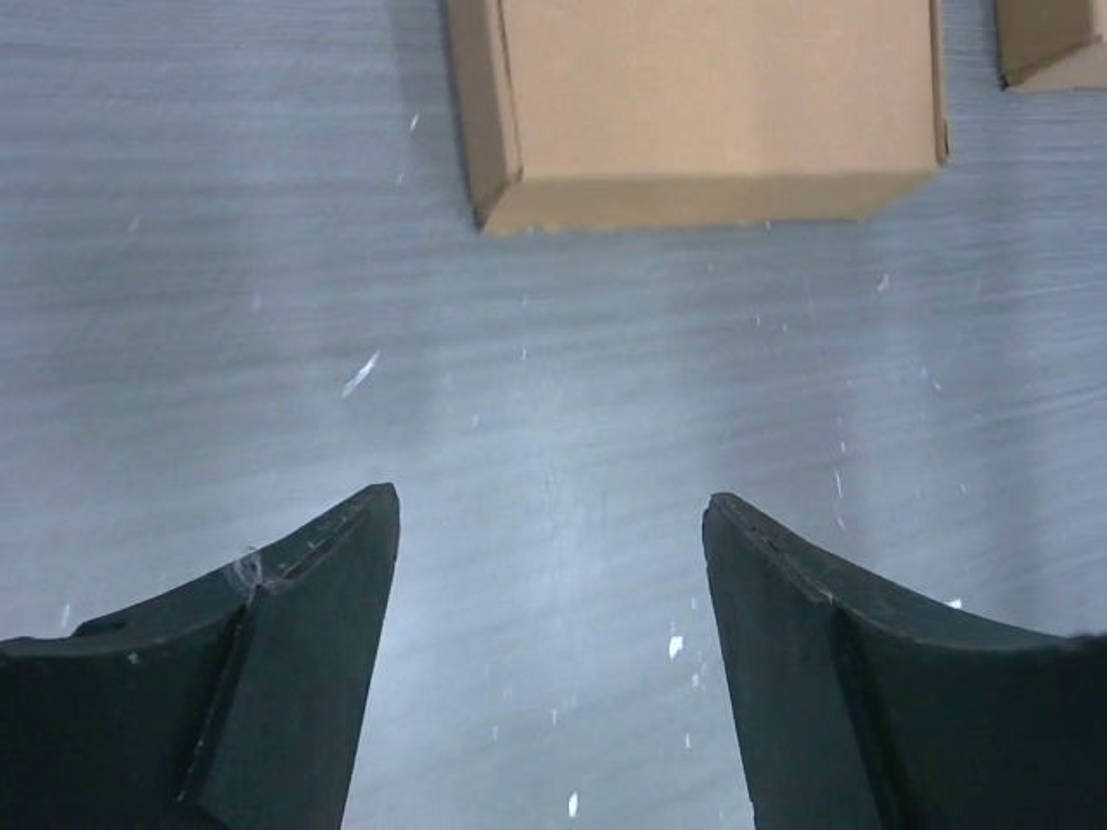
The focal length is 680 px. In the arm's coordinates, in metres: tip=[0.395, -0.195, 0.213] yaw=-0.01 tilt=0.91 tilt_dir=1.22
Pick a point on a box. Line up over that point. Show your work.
Box: at (616, 113)
Spot straight below the gripper: (388, 437)
Offset right in the picture ≈ 0.087 m
Offset up in the picture ≈ 0.145 m
Picture right, in the arm's axes = (cos(yaw), sin(yaw)) = (cos(-0.01), sin(-0.01)) = (1.000, -0.010)
Picture up, in the arm's axes = (-sin(yaw), cos(yaw)) = (0.010, 1.000)
Move = offset right × picture right + offset up × picture up = 0.087 × (1.000, -0.010) + 0.145 × (0.010, 1.000) = (0.088, 0.144) m
Target = tip + move = (0.395, -0.195) + (0.088, 0.144) = (0.483, -0.051) m
Length of the move = √(0.088² + 0.144²) = 0.169 m
Already lined up (within 0.02 m)? 0.169 ≥ 0.02, so no
